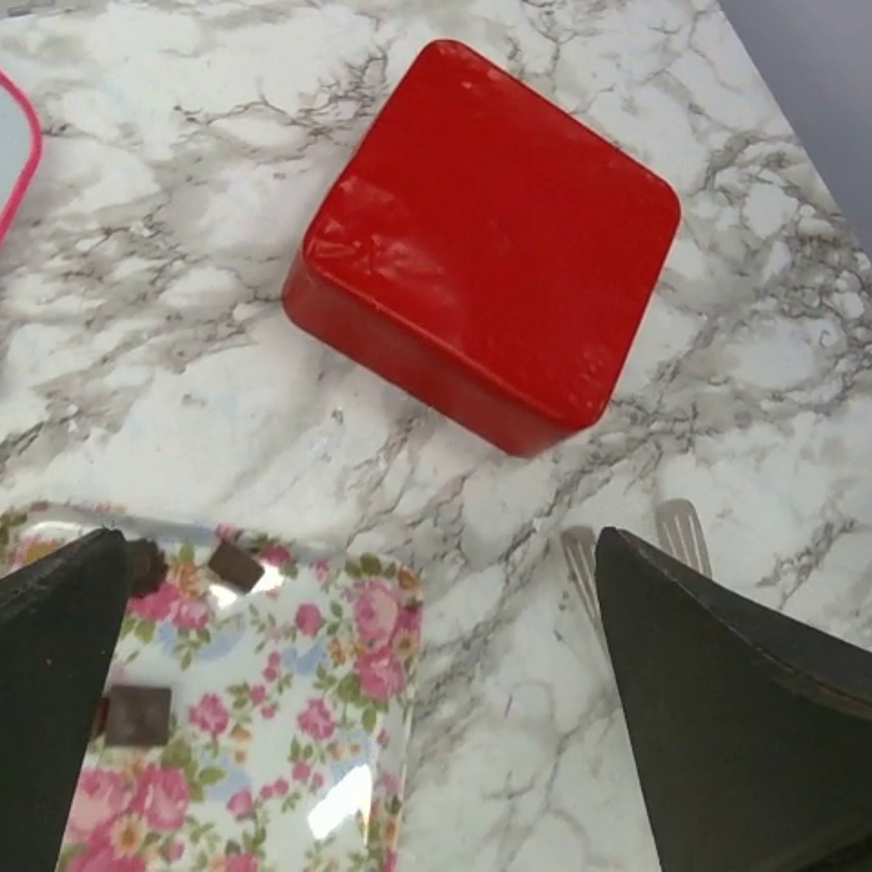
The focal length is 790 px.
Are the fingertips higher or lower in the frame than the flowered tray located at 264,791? The fingertips are higher in the frame.
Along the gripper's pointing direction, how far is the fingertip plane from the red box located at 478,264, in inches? Approx. 10.4 in.
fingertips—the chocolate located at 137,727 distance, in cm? Distance is 25.5 cm.
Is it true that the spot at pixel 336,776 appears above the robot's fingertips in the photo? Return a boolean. False.
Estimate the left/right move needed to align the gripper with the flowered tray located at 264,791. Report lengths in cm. 5.7 cm to the left to line up with the flowered tray located at 264,791.
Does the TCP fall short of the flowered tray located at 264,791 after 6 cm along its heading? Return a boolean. false
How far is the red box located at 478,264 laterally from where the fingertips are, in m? Approximately 0.053 m to the right.
